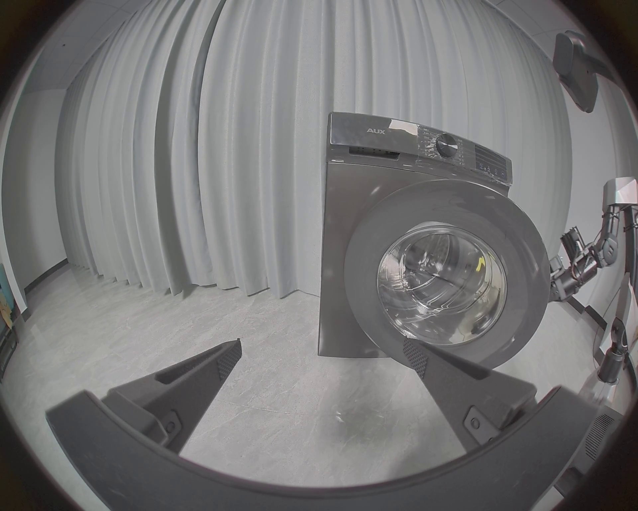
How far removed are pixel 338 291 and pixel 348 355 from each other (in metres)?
0.333

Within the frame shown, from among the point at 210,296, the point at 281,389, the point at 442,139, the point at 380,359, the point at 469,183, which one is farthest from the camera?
the point at 210,296

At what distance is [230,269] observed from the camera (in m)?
1.024

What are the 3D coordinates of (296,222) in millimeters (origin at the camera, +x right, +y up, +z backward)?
(-118, 174, -912)

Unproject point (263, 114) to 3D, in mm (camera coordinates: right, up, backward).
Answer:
(-267, 685, -675)

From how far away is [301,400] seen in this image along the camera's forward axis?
496mm

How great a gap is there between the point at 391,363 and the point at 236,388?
0.636 m

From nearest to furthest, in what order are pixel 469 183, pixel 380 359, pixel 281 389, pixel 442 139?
1. pixel 442 139
2. pixel 469 183
3. pixel 281 389
4. pixel 380 359

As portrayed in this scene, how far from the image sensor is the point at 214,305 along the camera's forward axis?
0.927 metres

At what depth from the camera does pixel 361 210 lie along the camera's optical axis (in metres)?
0.417

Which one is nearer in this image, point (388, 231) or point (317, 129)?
point (388, 231)

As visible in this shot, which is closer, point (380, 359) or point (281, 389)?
point (281, 389)

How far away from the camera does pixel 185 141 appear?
666mm

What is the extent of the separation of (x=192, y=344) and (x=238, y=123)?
1.092 metres

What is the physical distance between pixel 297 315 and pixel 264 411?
506 mm

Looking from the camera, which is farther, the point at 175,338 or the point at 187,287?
the point at 187,287

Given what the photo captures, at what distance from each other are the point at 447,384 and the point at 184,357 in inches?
36.56

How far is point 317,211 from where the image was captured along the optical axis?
33.22 inches

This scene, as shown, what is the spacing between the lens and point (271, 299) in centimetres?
102.3

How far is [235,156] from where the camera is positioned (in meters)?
0.730

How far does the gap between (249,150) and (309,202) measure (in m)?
0.412

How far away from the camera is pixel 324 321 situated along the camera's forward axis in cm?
56.9

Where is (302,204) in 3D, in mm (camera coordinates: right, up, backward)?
(-80, 256, -862)
